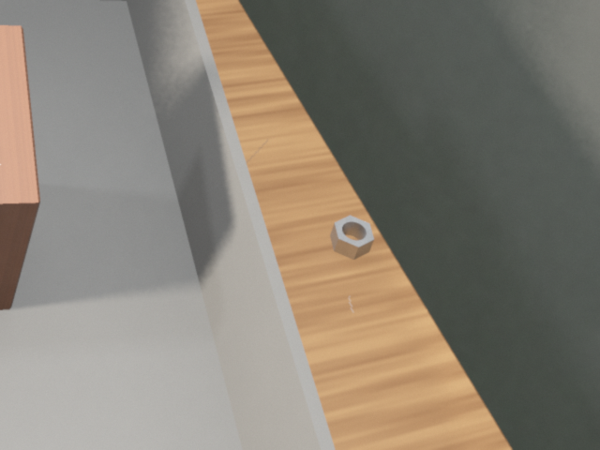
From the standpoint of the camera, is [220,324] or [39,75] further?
[39,75]

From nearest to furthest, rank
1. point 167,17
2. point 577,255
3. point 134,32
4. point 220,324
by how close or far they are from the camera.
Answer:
point 220,324, point 167,17, point 134,32, point 577,255

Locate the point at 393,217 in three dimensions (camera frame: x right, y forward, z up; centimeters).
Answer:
(6.5, 92.3, 0.6)

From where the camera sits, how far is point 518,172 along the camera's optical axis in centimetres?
78.2

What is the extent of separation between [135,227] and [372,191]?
41.1 centimetres

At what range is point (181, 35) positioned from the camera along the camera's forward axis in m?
0.552

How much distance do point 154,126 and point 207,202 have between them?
8.7cm

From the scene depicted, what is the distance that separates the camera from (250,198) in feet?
1.556

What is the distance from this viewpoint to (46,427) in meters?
0.475

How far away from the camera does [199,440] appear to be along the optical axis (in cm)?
48.6

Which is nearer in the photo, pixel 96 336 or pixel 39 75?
pixel 96 336

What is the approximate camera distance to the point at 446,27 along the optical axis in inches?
32.49

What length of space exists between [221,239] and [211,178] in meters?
0.026

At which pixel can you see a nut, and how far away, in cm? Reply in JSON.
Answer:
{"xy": [352, 230], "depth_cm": 57.7}

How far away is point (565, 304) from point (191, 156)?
0.997 ft

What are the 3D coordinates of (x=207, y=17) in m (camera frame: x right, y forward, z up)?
(-0.046, 0.662, 0.103)

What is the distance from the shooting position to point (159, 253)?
54.4cm

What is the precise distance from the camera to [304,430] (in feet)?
1.381
